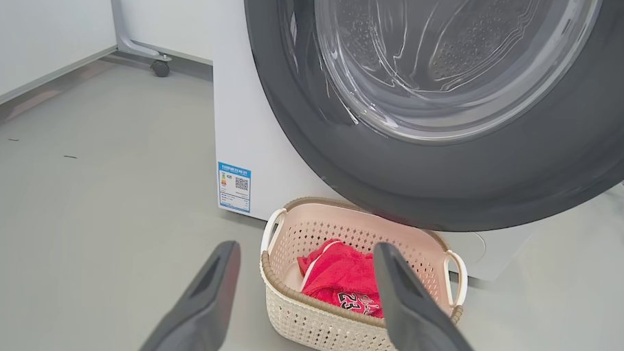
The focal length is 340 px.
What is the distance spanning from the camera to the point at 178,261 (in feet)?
1.78

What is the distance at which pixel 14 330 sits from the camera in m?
0.39

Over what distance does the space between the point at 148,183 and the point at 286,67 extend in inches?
16.37

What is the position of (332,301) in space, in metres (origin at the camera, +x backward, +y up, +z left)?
(-0.446, -0.174, -0.030)

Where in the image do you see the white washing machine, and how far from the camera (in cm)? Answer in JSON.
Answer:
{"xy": [237, 128], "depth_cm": 54.7}

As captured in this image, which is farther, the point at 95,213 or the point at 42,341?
the point at 95,213

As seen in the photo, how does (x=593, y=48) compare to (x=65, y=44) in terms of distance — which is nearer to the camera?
(x=593, y=48)

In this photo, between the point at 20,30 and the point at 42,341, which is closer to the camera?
the point at 42,341

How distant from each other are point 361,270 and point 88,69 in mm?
1056

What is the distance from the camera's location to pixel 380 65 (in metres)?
0.46

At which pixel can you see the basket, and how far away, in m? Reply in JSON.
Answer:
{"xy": [326, 330], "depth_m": 0.405}

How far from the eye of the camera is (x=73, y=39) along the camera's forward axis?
1.01 meters

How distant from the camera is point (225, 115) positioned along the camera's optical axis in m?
0.54

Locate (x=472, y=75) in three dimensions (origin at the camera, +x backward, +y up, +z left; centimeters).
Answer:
(-43.6, 12.5, -20.3)

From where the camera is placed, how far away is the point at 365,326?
0.38 m

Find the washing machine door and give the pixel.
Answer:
(492, 181)

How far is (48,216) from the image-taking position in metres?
0.54

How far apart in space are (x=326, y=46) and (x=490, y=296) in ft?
1.98

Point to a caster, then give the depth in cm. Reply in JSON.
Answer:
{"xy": [159, 66], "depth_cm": 115.4}

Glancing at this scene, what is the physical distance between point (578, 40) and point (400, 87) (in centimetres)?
19.4

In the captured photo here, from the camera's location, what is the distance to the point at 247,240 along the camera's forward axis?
0.62 m
